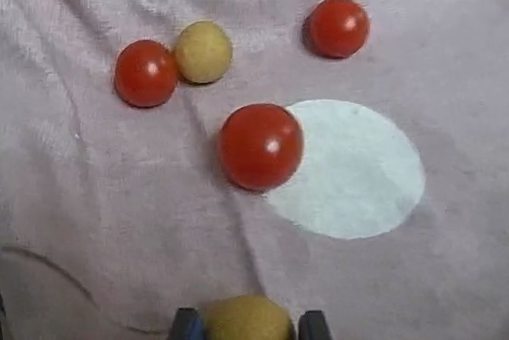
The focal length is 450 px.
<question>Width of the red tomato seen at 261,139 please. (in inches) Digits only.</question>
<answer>1.2</answer>
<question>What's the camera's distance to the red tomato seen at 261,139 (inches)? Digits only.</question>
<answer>6.0</answer>
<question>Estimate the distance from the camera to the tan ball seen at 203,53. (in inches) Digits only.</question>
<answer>7.2</answer>
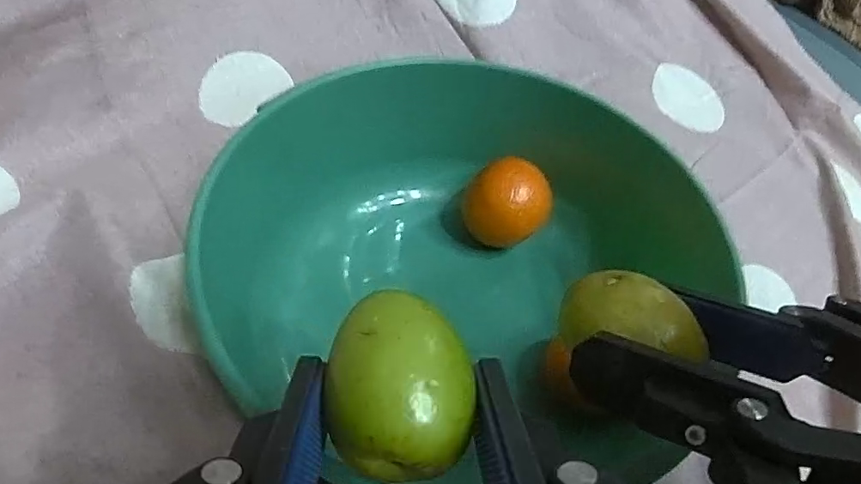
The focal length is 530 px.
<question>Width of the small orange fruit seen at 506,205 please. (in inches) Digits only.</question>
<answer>1.8</answer>
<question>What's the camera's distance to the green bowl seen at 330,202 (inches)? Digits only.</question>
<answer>10.0</answer>
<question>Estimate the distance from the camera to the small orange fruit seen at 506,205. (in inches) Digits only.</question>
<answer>9.5</answer>
